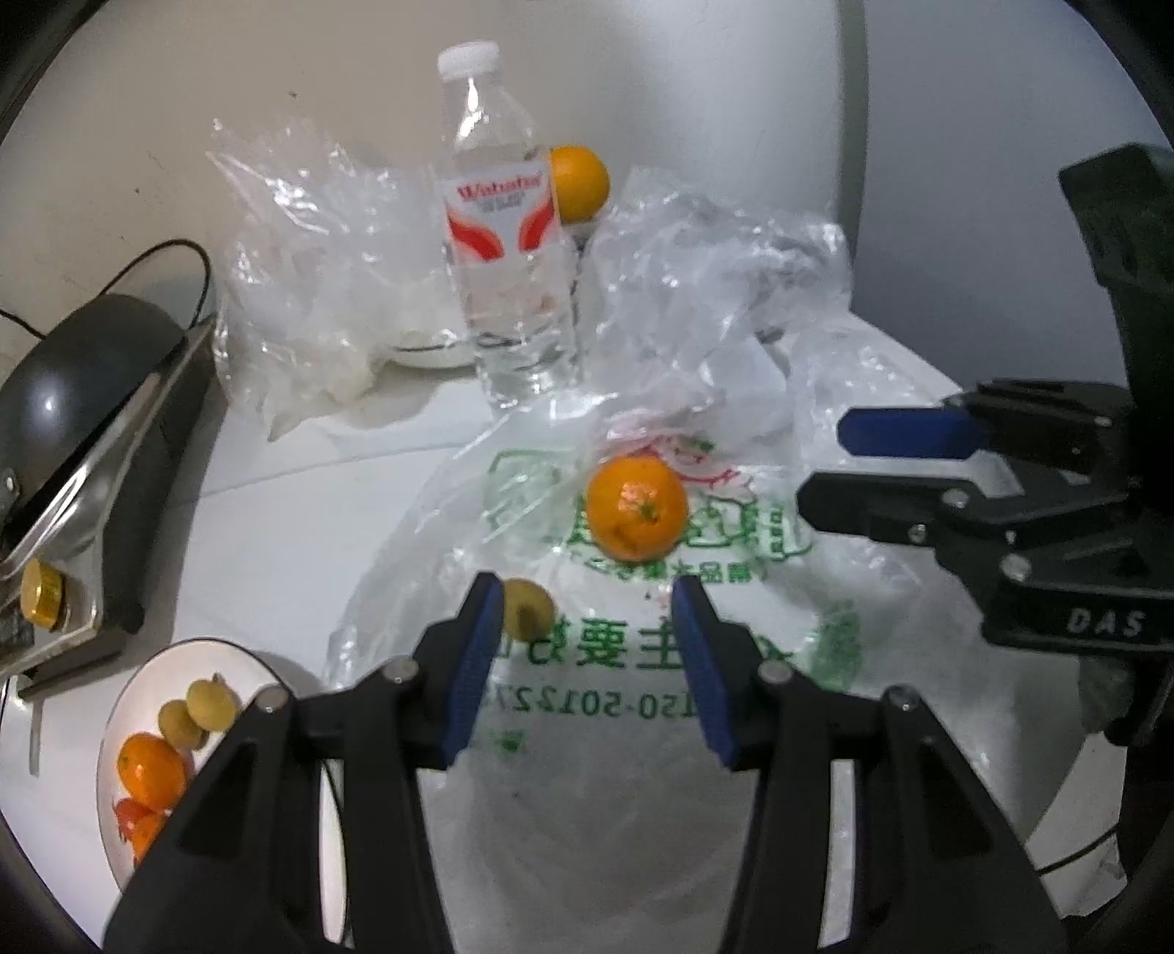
**Give the position of the orange mandarin in the camera frame (x forward, y left, z up), in cm.**
(17.7, -2.1, -1.3)

